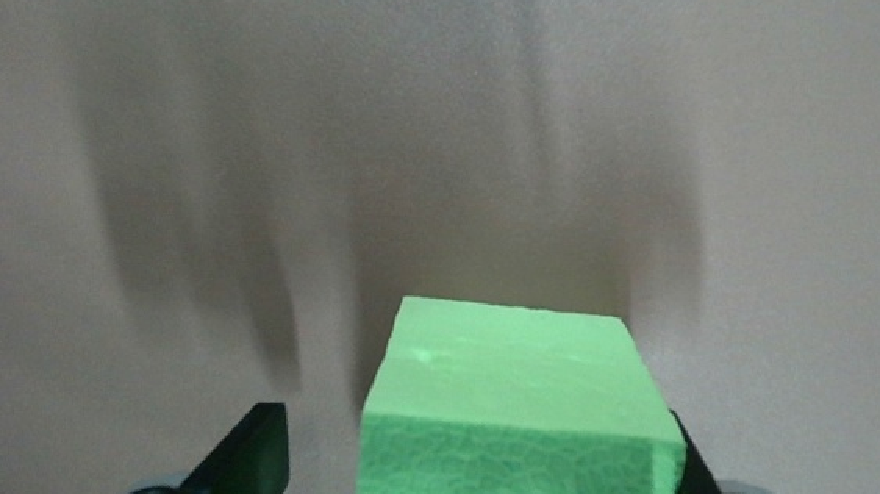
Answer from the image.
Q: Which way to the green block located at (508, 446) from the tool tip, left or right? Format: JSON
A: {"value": "right"}
